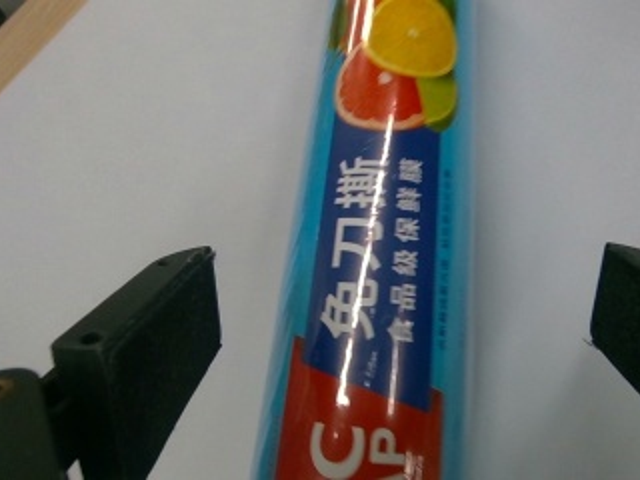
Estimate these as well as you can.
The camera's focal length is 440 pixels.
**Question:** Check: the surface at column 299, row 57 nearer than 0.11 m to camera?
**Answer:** no

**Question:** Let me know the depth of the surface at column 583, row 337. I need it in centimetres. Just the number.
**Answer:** 14.1

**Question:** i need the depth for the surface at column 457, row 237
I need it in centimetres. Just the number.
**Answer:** 11.9

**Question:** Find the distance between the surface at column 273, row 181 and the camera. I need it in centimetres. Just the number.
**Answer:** 20.3

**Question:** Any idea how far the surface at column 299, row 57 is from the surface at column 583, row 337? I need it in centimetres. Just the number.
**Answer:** 18.3

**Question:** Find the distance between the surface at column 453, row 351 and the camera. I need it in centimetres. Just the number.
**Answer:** 10.8

